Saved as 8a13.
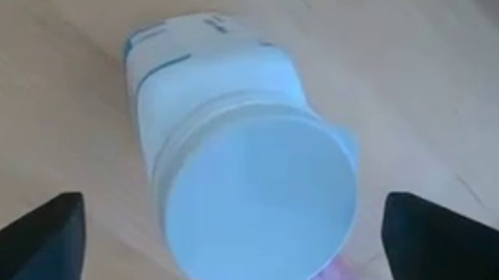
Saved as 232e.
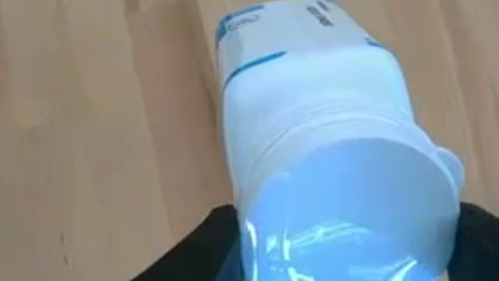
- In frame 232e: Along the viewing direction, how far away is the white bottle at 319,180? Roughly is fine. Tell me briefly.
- I'd estimate 9cm.
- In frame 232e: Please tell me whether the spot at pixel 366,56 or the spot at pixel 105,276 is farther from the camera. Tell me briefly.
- My answer is the spot at pixel 105,276.
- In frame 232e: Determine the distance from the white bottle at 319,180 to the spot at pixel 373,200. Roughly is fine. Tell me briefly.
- About 1cm, straight-line.
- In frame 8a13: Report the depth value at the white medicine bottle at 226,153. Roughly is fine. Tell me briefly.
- The depth is 10cm.
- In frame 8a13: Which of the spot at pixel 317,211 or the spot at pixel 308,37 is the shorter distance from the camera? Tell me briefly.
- The spot at pixel 317,211 is nearer the lens.
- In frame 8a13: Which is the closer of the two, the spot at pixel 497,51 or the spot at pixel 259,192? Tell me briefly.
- The spot at pixel 259,192, it seems.
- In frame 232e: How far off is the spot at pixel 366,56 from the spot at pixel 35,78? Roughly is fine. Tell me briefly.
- Roughly 39cm.
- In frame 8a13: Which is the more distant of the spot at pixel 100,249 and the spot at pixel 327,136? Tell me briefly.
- Farther: the spot at pixel 100,249
